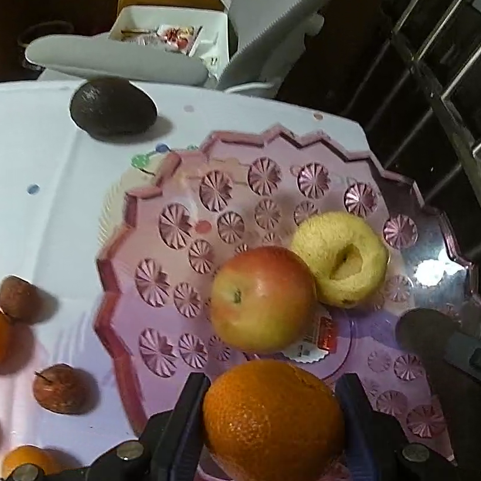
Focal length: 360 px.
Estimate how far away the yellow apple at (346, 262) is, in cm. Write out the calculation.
Physical size ~ 6.9 cm
Endpoints: (319, 214), (368, 300)
Size in the image = sqrt((368 - 319)**2 + (300 - 214)**2) = 99 px
Depth = focal length * physical size / size in the image = 360 * 6.9 / 99 = 25.1 cm
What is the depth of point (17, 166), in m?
0.254
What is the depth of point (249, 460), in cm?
8.7
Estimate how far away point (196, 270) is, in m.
0.240
